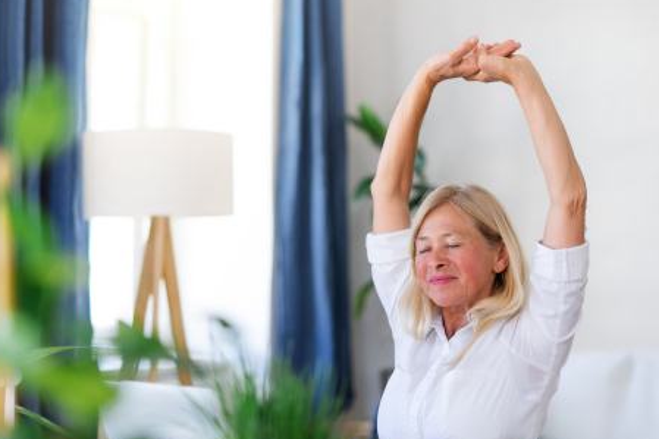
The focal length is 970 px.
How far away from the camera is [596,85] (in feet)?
15.9

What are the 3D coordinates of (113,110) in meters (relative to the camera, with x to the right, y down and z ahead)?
(-0.97, -0.49, 4.39)

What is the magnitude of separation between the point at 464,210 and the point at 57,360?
5.92 feet

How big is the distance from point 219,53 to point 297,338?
1.44 m

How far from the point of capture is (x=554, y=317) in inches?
68.0

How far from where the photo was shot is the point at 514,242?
1.98 meters

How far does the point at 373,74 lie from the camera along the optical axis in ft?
17.8

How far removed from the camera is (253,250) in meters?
4.76

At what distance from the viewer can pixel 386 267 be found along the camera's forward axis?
2.04 meters

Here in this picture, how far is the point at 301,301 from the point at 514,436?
3.19m

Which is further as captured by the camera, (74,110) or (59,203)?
(59,203)

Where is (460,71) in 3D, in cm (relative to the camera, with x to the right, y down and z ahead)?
(27, -30, 199)

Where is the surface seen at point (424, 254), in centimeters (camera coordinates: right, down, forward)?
(20, 7, 199)

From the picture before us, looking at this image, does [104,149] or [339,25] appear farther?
[339,25]

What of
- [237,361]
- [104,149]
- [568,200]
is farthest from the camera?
[104,149]

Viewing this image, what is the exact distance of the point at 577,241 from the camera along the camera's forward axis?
1.71 metres

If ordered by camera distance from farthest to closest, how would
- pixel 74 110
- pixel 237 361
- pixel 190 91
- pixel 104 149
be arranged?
pixel 190 91
pixel 104 149
pixel 237 361
pixel 74 110

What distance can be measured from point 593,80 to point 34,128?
489cm

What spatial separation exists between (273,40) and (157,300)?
1.70 metres

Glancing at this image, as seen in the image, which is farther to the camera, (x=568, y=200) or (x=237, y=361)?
(x=568, y=200)

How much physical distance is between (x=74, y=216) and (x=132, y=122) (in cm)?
108

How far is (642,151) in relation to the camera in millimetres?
4719

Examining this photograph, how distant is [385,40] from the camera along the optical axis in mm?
5421
